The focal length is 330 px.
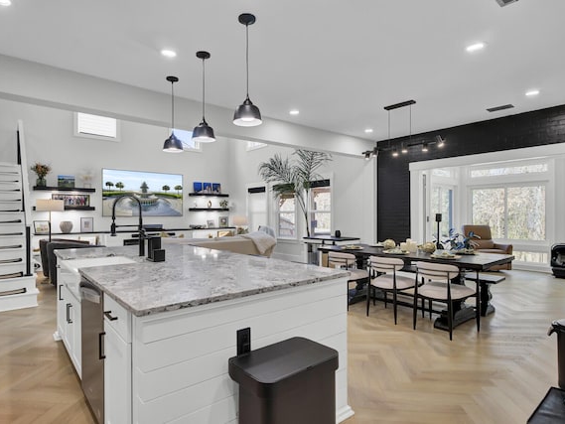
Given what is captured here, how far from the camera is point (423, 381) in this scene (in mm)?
2548

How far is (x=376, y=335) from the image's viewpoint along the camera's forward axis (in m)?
3.50

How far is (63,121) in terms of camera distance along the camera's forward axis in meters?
7.69

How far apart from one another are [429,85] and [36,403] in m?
4.86

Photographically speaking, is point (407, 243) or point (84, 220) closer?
point (407, 243)

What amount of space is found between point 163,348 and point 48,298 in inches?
185

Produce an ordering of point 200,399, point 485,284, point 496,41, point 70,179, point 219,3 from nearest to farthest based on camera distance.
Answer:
point 200,399 < point 219,3 < point 496,41 < point 485,284 < point 70,179

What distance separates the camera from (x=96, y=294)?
1.78 m

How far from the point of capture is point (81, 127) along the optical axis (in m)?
7.95

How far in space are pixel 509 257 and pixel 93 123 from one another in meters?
8.86

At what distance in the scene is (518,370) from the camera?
8.93ft

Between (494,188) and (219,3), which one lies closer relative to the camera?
(219,3)

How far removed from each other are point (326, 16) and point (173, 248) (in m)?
2.60

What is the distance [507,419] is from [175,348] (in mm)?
2084

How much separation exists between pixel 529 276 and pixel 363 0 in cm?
653

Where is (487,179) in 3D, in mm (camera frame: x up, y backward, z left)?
(791, -8202, -4941)

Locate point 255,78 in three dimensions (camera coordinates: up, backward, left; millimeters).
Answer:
(1543, -3873, 314)

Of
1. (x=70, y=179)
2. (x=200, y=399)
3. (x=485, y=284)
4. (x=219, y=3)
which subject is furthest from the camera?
(x=70, y=179)

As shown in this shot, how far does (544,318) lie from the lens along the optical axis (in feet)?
13.3

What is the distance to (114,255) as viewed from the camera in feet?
9.76

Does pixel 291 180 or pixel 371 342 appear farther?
pixel 291 180

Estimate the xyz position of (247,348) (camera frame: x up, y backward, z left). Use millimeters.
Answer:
(-649, -1591, 167)

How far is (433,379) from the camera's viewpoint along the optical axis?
2578 millimetres
